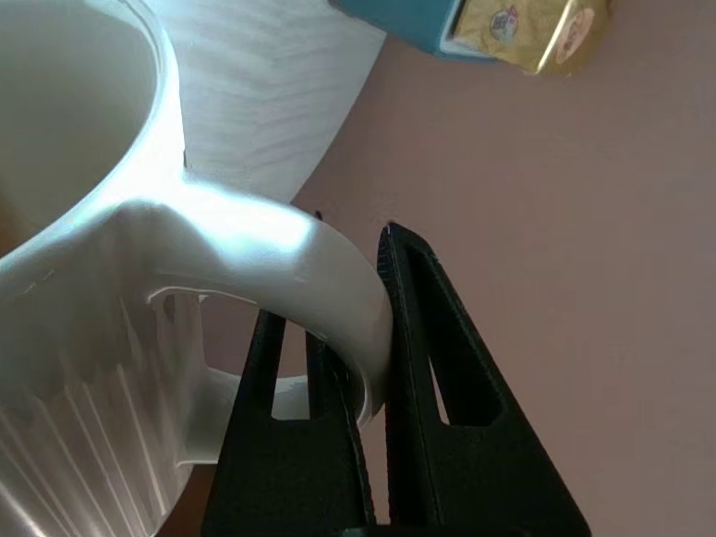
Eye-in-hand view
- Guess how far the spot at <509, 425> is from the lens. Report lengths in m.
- Estimated at 0.080 meters.
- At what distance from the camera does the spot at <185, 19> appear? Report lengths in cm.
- Looks like 30.6 centimeters.
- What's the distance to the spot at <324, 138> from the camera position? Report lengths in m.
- Maybe 0.481 meters.
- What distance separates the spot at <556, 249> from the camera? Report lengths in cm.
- 45.8 centimeters, roughly.
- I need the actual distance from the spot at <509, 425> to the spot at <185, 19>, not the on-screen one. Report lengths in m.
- 0.296 meters
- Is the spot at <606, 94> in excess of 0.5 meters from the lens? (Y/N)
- N
